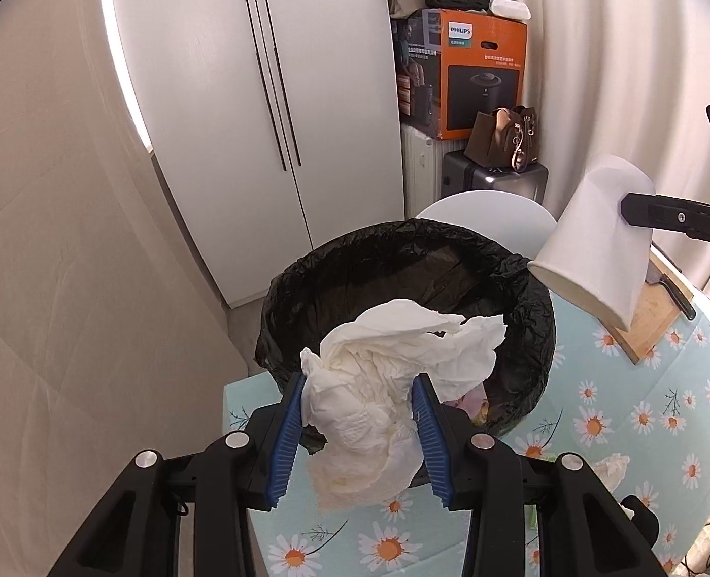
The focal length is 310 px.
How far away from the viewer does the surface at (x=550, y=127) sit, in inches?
37.2 inches
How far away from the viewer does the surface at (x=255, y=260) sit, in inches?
55.9 inches
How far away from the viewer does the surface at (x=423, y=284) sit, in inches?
14.7 inches
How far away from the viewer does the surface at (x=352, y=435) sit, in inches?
3.7 inches
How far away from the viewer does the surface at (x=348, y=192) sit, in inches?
54.1 inches
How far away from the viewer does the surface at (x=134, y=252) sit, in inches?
24.8 inches
